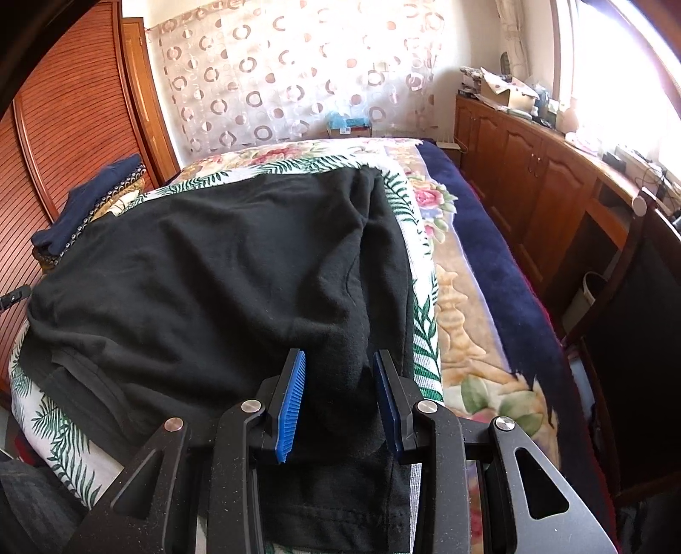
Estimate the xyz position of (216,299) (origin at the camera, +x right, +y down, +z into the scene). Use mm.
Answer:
(-86, 7, 168)

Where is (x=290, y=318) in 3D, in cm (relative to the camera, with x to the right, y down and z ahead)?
(-2.9, 1.7, 14.7)

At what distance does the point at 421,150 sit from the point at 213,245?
3.914ft

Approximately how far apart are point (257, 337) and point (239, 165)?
1263 mm

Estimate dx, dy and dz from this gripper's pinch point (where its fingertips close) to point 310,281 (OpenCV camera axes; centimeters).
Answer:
(-2.1, -4.2, 3.8)

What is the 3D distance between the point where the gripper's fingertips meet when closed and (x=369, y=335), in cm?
2.6

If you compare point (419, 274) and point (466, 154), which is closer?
point (419, 274)

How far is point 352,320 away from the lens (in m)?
0.133

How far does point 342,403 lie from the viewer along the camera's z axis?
0.110 m

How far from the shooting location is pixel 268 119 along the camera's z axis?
1690mm

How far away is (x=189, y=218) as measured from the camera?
26.2cm

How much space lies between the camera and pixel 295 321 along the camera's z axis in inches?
5.57

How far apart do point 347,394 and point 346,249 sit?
0.342ft

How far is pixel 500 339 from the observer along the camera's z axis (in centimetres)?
40.9

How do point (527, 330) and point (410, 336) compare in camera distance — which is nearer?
point (410, 336)

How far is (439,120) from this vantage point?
163.9cm

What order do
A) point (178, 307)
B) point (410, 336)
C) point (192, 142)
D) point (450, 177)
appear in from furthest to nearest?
1. point (192, 142)
2. point (450, 177)
3. point (178, 307)
4. point (410, 336)

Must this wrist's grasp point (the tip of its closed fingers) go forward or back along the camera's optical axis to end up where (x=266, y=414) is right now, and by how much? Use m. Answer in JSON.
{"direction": "back", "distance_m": 0.055}

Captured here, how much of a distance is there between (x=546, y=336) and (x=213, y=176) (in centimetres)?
67.2

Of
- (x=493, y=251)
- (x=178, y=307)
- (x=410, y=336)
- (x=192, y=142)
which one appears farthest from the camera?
(x=192, y=142)

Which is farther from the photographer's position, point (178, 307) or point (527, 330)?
point (527, 330)

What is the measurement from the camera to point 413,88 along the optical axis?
1467 millimetres

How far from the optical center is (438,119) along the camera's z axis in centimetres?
163.5

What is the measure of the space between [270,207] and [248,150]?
1.341 metres

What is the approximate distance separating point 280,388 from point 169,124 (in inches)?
101.65

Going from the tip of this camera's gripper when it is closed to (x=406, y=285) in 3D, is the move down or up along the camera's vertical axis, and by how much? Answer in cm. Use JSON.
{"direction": "up", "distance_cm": 3.9}

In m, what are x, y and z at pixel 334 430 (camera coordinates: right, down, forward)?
(-0.003, 0.063, 0.107)
